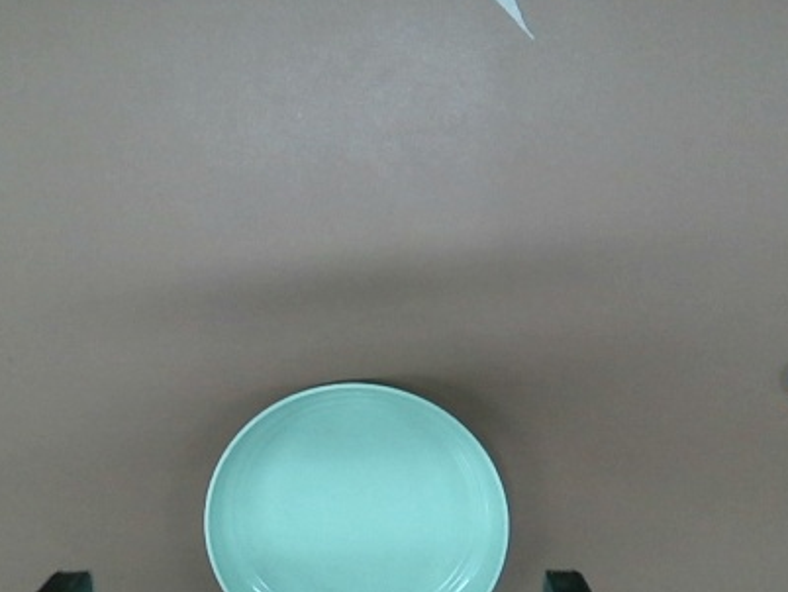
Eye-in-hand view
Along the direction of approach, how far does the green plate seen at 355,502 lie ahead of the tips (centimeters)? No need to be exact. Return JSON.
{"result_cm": 34}
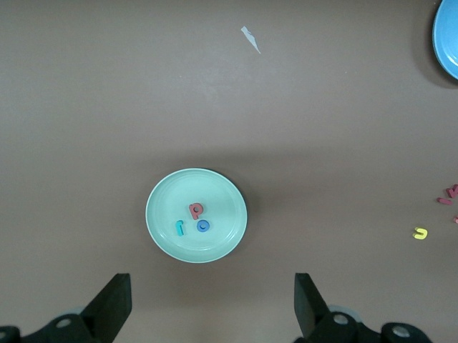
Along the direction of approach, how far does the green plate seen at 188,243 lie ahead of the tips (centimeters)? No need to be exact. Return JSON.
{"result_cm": 40}
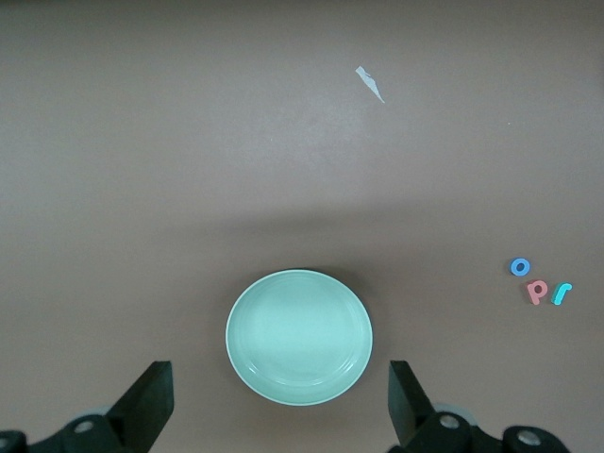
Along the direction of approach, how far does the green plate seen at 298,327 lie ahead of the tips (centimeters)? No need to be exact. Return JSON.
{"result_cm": 34}
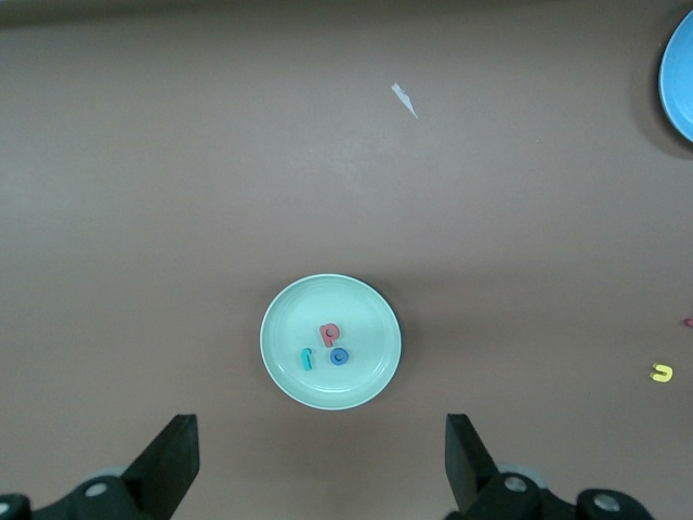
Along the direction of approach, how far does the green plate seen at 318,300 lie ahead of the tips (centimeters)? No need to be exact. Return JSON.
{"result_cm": 43}
